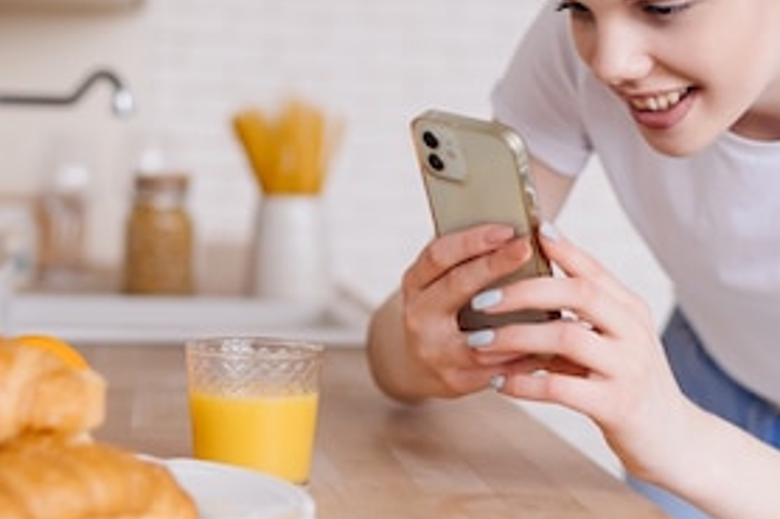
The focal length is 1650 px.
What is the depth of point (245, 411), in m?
1.16
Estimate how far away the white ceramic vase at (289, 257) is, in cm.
272.9
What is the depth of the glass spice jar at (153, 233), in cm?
279.3
